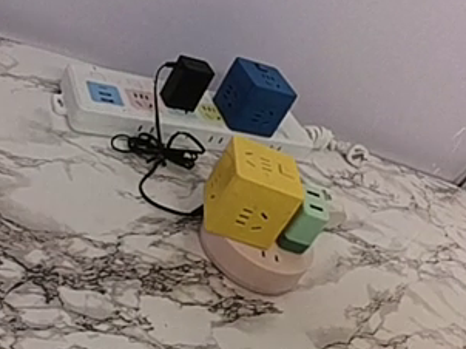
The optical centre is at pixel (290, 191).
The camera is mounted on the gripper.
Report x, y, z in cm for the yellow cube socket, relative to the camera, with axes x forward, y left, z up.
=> (39.0, 2.6, -0.1)
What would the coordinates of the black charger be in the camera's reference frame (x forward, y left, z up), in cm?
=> (50.4, 10.0, 11.1)
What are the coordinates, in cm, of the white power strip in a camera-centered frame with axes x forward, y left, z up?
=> (45.7, 17.3, 8.2)
